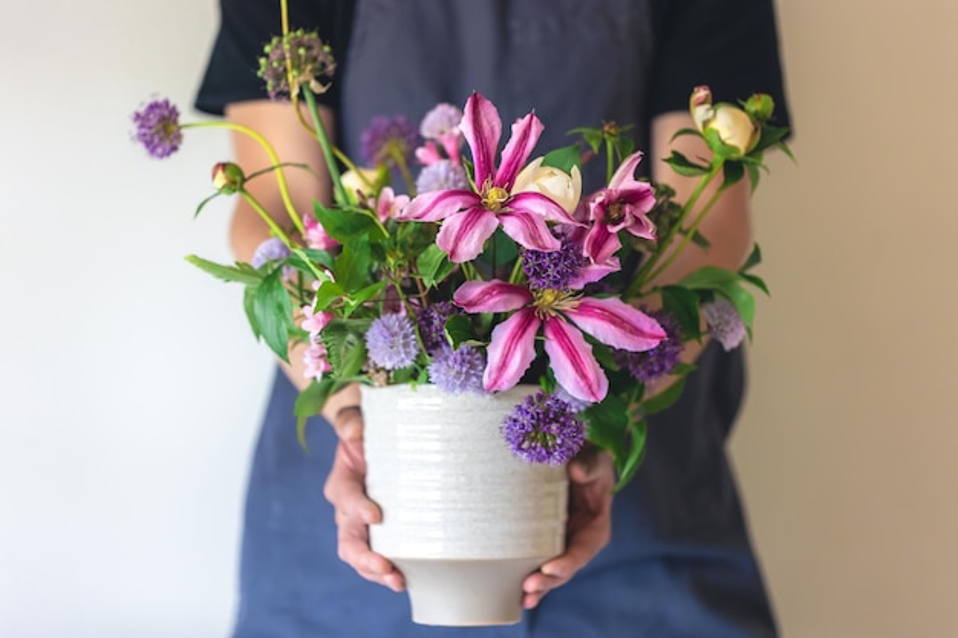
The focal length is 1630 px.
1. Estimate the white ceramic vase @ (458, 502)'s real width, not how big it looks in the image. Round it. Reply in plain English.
I'd say 15 centimeters.
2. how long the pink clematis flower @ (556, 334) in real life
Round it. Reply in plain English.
around 14 centimeters
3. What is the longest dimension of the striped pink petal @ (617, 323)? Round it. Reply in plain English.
Around 7 centimeters, longest side.
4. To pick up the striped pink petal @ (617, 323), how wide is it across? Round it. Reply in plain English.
That'd be about 3 centimeters.
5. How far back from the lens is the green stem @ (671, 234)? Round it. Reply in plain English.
Roughly 121 centimeters.
